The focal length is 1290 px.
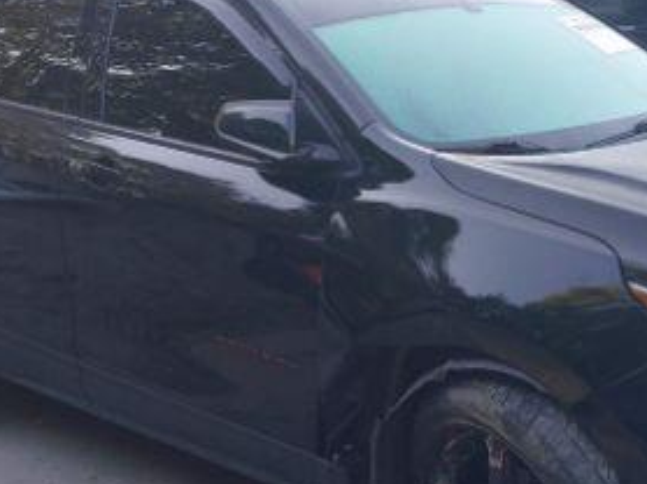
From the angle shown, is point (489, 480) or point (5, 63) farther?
point (5, 63)

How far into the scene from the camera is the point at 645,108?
13.0 ft

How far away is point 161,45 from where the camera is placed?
4.08 m

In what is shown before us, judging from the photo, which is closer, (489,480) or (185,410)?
(489,480)

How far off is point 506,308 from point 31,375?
221 centimetres

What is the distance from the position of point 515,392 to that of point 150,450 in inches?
86.1

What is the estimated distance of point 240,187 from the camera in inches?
144

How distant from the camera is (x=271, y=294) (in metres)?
3.59

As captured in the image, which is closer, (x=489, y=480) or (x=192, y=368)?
(x=489, y=480)

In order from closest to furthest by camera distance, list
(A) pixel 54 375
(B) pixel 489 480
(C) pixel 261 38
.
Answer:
(B) pixel 489 480 → (C) pixel 261 38 → (A) pixel 54 375

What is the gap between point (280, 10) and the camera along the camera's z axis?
3.74 metres

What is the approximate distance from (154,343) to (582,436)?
5.17ft

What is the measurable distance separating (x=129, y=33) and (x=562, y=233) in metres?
1.81

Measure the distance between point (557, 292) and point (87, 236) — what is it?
5.99 ft

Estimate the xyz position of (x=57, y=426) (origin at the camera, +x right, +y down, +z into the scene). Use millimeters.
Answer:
(-1027, 719, 5183)

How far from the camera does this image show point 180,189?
12.6 ft

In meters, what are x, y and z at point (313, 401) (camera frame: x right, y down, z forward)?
(-0.03, 0.43, 3.54)

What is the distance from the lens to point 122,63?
13.7 feet

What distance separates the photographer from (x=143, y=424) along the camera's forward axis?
13.7ft

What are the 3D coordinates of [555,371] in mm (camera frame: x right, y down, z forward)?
(522, 292, 2886)

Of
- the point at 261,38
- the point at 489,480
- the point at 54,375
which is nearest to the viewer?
the point at 489,480

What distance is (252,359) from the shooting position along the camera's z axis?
3.69m

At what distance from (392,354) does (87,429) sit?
219 centimetres
